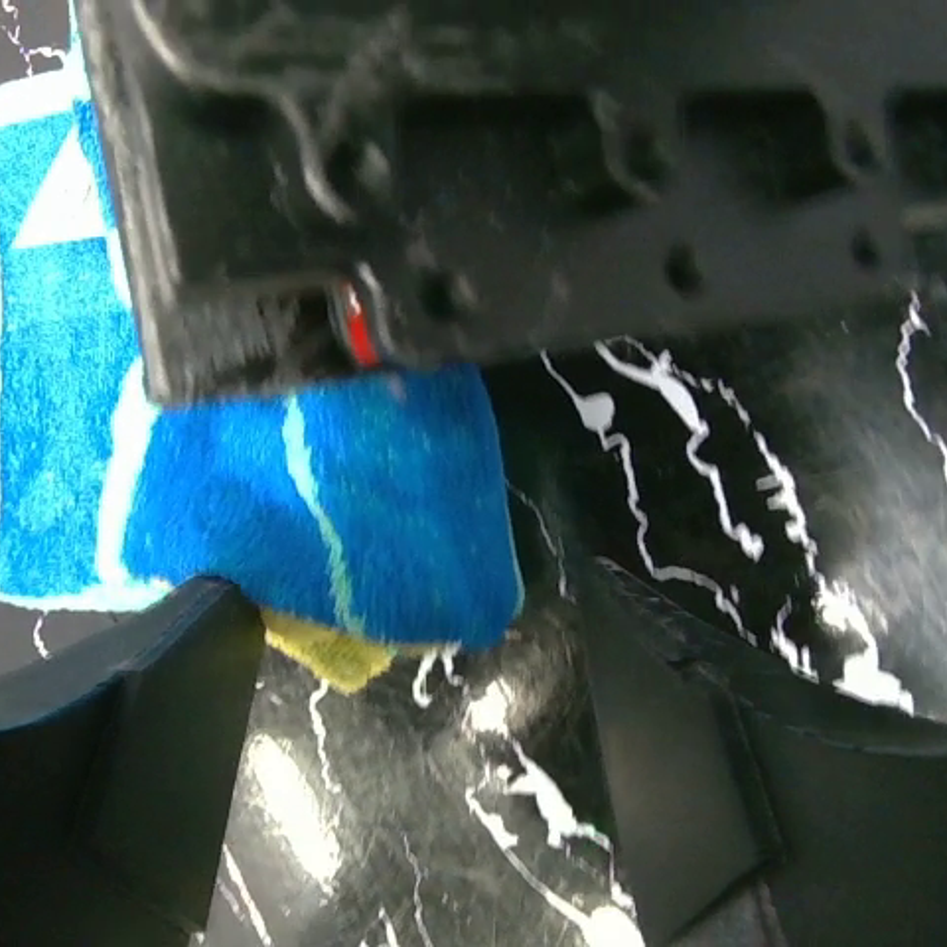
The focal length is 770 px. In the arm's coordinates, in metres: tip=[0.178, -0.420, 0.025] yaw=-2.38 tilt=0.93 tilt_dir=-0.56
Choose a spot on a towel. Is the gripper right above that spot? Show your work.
Towel: pixel (344, 498)
Spot straight below the gripper: (423, 580)
Gap right in the image ≈ -0.002 m
Gap up in the image ≈ 0.016 m
Image right, in the arm's axes = (cos(yaw), sin(yaw)) = (cos(-2.38), sin(-2.38)) = (-0.724, -0.690)
Image up, in the arm's axes = (-sin(yaw), cos(yaw)) = (0.690, -0.724)
Move = gap right × image right + gap up × image up = -0.002 × (-0.724, -0.690) + 0.016 × (0.690, -0.724) = (0.012, -0.010) m
Goal = tip + move = (0.178, -0.420) + (0.012, -0.010) = (0.190, -0.430) m
Length of the move = √(0.012² + (-0.010)²) = 0.016 m
Lined up (within 0.02 m)? 0.016 < 0.02, so yes
